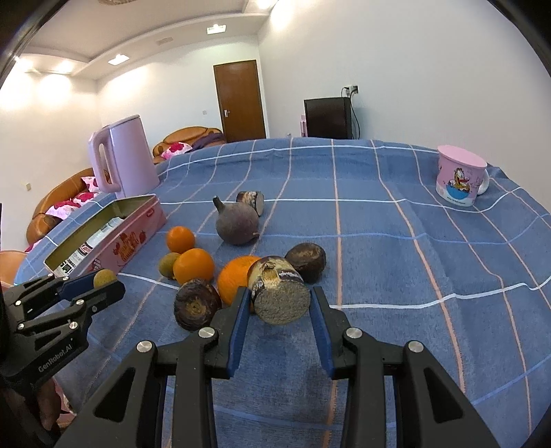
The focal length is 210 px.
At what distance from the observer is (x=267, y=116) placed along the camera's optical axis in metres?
3.902

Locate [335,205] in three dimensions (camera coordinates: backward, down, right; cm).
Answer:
(-28.1, -4.3, 8.0)

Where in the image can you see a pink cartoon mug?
(458, 179)

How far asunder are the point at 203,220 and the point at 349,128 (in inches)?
59.92

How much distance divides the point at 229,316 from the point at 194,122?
442.5cm

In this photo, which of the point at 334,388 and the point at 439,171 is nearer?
the point at 334,388

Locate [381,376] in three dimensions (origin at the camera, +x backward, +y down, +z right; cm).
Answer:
(-4.9, 4.3, 3.2)

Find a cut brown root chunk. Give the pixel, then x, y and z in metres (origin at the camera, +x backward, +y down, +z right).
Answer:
[275, 282], at (-0.107, 0.023, -0.001)

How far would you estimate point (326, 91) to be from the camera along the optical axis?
169.1 cm

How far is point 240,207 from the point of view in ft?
0.709

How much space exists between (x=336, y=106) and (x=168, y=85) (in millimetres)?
3580

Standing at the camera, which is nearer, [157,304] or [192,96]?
[157,304]

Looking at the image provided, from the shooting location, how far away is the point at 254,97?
3.624 m

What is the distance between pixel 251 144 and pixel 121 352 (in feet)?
1.510

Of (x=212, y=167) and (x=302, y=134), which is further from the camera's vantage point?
(x=302, y=134)

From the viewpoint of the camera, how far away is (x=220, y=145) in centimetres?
48.7

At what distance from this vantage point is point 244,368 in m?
0.117

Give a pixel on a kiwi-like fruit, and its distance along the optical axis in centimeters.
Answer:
(167,263), 18.6 centimeters

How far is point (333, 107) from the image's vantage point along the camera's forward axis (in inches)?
56.94

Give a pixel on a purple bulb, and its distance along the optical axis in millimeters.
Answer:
(237, 224), 211 millimeters

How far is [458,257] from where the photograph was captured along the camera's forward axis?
0.545 feet
